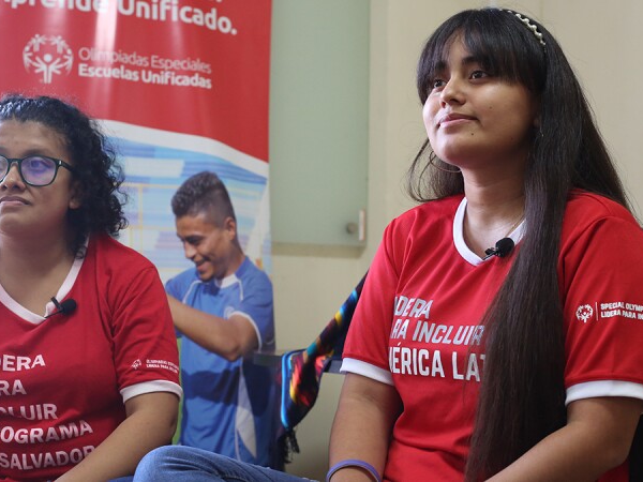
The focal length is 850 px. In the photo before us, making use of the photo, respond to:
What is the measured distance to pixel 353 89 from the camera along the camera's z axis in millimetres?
3325

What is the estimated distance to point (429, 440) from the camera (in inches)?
50.5

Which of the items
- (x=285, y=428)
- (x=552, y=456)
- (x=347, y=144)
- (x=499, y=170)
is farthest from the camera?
(x=347, y=144)

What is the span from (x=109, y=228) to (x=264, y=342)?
1238 millimetres

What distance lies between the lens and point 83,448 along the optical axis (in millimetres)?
1447

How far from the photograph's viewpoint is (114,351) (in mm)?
1520

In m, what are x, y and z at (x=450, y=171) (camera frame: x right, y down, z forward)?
(0.23, -0.13, 1.55)

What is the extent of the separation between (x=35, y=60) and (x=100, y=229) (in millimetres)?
1135

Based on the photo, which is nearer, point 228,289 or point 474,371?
point 474,371

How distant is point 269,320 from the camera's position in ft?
9.37

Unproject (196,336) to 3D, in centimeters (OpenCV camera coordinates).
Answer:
(-41, 31, 275)

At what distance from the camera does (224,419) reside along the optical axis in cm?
273

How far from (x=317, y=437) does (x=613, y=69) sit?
168 centimetres

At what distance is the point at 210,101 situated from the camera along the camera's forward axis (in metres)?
2.82

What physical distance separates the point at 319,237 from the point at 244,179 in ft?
1.58

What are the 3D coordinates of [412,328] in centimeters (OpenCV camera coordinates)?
(14, 14, 133)

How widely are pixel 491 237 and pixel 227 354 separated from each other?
1.56 m

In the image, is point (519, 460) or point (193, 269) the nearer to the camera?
point (519, 460)

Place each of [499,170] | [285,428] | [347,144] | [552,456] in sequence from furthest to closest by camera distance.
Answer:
1. [347,144]
2. [285,428]
3. [499,170]
4. [552,456]

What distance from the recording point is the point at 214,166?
9.18 feet

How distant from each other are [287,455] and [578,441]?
1.75m

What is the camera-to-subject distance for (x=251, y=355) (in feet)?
9.13

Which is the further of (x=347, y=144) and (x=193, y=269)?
(x=347, y=144)
